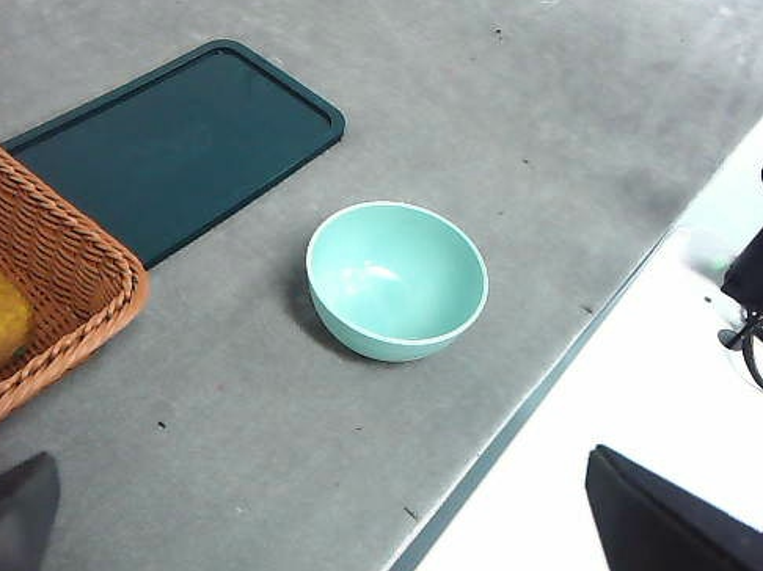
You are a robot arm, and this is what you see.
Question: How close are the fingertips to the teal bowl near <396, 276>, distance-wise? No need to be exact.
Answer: Distance from the fingertips to the teal bowl near <396, 276>: 39 cm.

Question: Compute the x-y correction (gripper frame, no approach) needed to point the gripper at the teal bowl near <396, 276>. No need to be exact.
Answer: Move 5 cm to the right and 9 cm down.

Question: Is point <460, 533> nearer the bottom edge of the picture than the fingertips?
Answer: Yes.

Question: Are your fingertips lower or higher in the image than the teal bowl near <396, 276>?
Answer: In the image, the fingertips appear lower than the teal bowl near <396, 276>.

